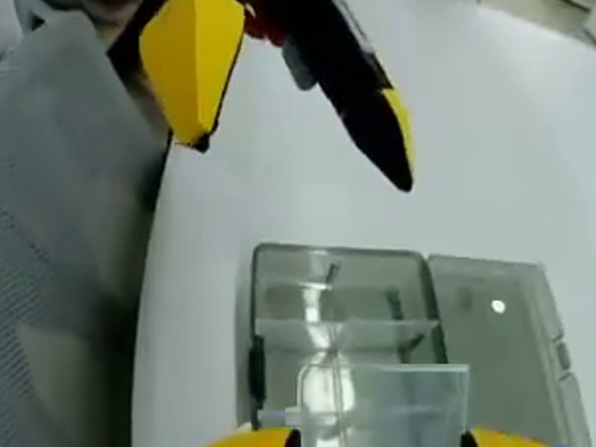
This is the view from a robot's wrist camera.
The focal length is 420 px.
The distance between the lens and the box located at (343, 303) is 30 centimeters.
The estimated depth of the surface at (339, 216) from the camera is 35 centimeters.
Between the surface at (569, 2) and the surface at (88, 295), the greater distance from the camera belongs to the surface at (569, 2).
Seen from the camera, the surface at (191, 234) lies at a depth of 32 centimeters.
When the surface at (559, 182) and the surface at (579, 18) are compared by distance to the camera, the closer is the surface at (559, 182).
